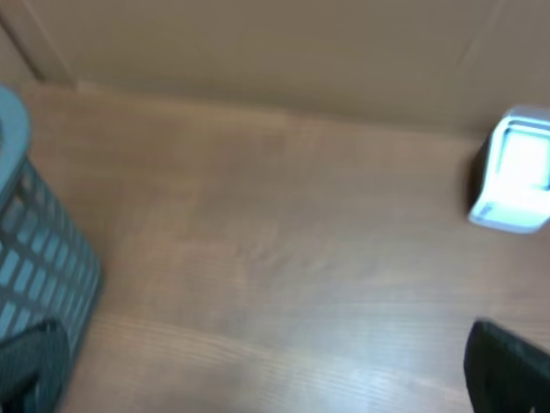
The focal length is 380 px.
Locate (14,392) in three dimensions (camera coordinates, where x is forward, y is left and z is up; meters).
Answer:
(0.072, 0.051, -0.037)

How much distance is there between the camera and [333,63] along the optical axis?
0.557m

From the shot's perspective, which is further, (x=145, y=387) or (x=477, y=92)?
(x=477, y=92)

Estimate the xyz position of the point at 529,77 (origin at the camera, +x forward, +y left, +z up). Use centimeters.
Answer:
(51.3, -34.0, 17.3)

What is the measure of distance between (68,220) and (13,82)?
50.2 centimetres

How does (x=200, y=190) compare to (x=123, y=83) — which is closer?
(x=200, y=190)

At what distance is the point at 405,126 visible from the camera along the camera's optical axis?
0.621 m

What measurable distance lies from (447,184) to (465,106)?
12.2 cm

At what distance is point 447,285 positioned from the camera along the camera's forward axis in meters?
0.492

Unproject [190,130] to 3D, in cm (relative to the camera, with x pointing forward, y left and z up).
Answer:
(62.1, 14.1, 12.5)

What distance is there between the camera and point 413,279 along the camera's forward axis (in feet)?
1.628

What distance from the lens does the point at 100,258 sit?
0.512 m

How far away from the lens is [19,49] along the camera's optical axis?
67.4 cm

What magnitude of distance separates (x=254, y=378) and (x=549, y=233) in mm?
442

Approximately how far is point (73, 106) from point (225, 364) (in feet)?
1.684

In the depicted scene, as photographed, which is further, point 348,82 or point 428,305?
point 348,82

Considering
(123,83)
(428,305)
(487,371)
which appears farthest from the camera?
(123,83)

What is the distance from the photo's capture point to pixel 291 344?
1.503 feet

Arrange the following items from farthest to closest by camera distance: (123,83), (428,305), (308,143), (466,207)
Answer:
1. (123,83)
2. (308,143)
3. (466,207)
4. (428,305)

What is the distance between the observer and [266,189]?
56.5cm

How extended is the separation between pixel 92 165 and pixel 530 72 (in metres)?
0.643

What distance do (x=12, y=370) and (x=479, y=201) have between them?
1.763ft

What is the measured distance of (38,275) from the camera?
32.6cm
